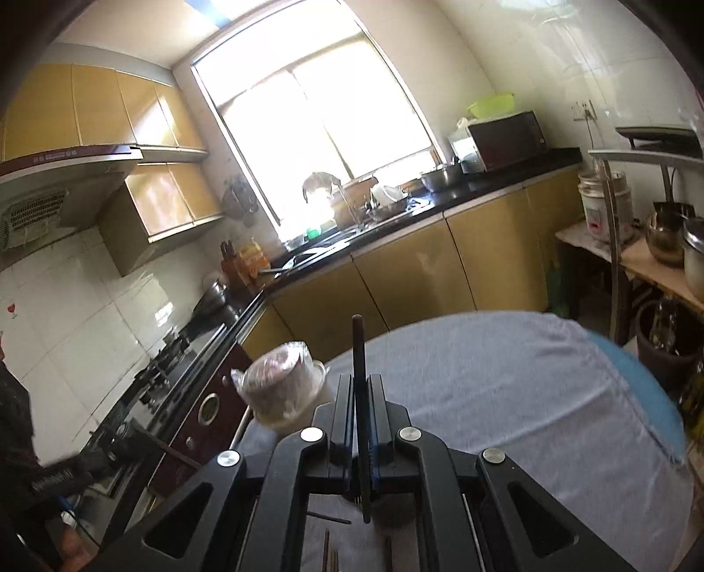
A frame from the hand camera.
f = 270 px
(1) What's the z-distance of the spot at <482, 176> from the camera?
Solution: 113.6 centimeters
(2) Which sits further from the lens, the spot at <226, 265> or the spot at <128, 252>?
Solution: the spot at <226, 265>
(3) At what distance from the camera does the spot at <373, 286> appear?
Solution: 116.7 centimeters
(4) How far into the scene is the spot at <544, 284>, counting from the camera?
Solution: 113.1 centimeters
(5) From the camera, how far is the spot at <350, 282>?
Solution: 116.3 centimeters
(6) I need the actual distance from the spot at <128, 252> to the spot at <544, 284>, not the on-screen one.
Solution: 203.7 centimeters
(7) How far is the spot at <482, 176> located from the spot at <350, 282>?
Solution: 86.3 centimeters
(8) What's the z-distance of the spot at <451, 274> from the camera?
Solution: 113.3 centimeters
